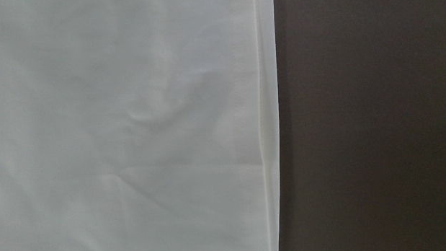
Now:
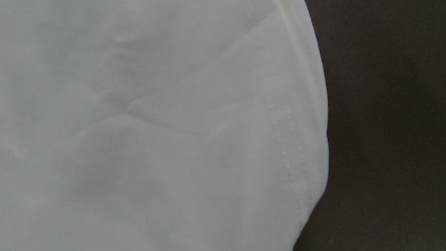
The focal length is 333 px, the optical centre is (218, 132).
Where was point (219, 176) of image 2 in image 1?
out of view
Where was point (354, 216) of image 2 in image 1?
out of view
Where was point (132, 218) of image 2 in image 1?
out of view
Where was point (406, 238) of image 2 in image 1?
out of view
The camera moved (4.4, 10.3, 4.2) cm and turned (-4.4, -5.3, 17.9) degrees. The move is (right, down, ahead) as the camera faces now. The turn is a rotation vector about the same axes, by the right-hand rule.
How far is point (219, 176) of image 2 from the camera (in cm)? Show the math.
Match in image 1: out of view, so can't triangulate
Depth ≈ 20.9 cm
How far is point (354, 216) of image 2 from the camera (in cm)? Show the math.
Match in image 1: out of view, so can't triangulate
Depth ≈ 21.2 cm
